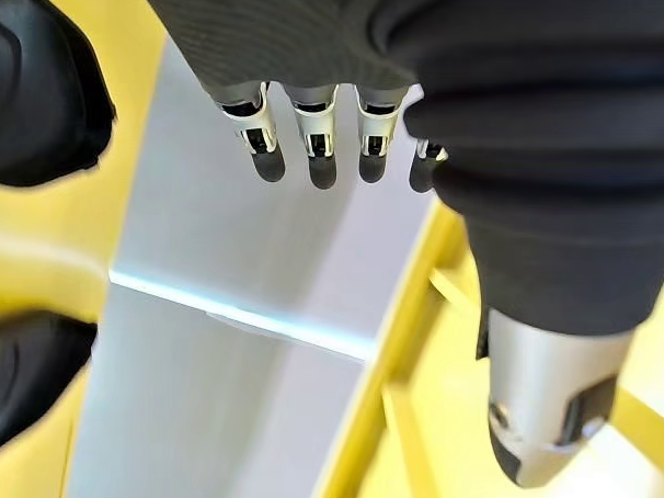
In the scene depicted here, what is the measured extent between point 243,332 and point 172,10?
850mm

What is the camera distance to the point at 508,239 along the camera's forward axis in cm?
6.5

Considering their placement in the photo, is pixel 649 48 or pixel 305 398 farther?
pixel 305 398

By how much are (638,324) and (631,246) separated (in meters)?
0.02

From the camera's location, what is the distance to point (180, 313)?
2.833 feet

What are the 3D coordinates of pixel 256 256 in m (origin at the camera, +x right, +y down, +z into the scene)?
(-0.180, 0.018, 0.826)

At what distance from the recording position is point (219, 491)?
3.094ft

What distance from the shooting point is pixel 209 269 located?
2.753 feet

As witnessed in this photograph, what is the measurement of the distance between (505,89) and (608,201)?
0.077ft

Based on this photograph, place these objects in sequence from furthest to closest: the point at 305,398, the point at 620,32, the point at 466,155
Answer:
the point at 305,398
the point at 466,155
the point at 620,32

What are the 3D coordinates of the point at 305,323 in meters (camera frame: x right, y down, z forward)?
(-0.067, 0.186, 0.850)

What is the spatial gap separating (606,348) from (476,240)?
3.2 centimetres

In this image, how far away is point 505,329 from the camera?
0.07m

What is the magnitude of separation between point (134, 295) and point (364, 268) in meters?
0.58

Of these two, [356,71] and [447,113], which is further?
[356,71]

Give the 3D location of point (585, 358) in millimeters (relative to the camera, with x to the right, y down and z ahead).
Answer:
(51, 22, 67)

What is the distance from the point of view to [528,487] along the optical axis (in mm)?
84

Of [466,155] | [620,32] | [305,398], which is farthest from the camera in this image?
[305,398]

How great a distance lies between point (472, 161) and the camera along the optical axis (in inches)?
2.61

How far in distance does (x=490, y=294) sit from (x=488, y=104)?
40 mm

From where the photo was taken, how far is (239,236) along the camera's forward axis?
2.691 feet

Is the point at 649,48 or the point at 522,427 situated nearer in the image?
the point at 649,48

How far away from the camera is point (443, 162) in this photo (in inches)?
2.96
